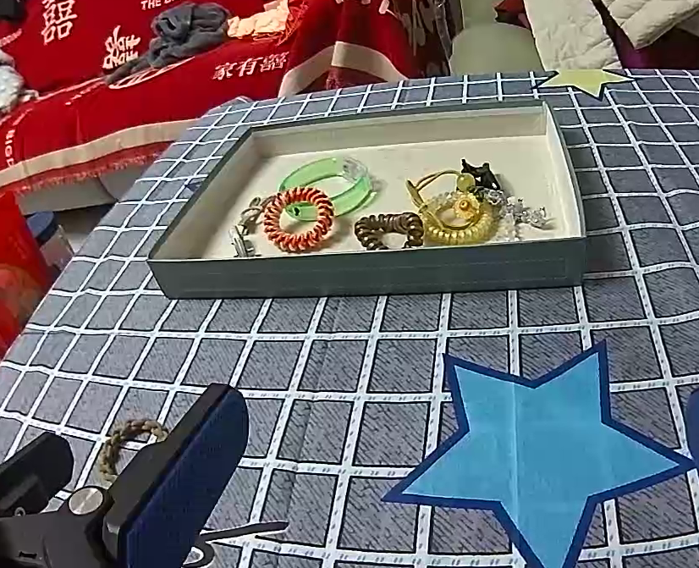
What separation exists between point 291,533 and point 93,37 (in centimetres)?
213.2

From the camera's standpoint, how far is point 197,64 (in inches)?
50.27

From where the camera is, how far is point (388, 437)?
24.6cm

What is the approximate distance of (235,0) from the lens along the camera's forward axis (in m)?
1.562

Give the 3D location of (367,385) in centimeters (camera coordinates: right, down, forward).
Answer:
(0.9, 5.4, 27.3)

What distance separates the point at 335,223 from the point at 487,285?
138mm

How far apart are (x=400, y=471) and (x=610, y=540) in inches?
3.87

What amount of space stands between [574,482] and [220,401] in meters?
0.167

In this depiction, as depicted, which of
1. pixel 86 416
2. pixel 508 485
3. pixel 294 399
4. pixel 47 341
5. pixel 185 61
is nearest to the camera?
pixel 508 485

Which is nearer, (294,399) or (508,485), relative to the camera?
(508,485)

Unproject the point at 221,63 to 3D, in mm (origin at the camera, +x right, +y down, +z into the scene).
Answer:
(-355, -555, 1244)

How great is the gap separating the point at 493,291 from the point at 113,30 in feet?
6.559

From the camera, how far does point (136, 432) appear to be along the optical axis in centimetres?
28.2

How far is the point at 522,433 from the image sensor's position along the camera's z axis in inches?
8.96

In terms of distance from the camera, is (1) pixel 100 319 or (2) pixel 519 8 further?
(2) pixel 519 8

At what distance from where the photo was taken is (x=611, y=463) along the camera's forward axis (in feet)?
0.661

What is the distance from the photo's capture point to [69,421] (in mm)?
299

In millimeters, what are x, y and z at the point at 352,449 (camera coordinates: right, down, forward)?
(-1, 80, 245)

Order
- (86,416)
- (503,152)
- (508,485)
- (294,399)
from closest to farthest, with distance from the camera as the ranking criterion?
(508,485)
(294,399)
(86,416)
(503,152)

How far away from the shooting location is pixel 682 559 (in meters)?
0.157

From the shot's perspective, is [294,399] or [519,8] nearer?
[294,399]

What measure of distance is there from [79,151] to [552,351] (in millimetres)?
1534

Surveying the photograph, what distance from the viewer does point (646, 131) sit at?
16.20 inches
